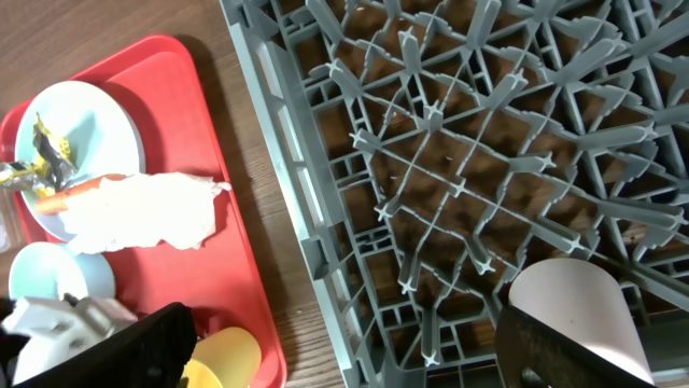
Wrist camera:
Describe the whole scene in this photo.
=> A grey plastic dish rack with rows of prongs stands on a brown wood-grain surface, with a pale cup lying inside it. To its left is a red tray holding a pale plate with a crumpled wrapper and a white napkin, plus a light cup and a yellow cup. Dark gripper parts show along the bottom edge.
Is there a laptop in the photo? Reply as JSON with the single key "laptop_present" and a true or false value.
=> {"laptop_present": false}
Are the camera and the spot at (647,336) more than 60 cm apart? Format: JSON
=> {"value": false}
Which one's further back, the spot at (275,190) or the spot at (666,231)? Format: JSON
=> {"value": "spot at (275,190)"}
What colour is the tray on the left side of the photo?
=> Red
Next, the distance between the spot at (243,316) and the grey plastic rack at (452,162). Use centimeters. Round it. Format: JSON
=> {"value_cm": 27}
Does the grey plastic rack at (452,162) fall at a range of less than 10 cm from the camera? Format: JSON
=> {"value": false}
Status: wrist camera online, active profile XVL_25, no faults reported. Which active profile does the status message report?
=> XVL_25
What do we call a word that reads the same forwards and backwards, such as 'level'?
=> A word that reads the same in both directions is called a palindrome.
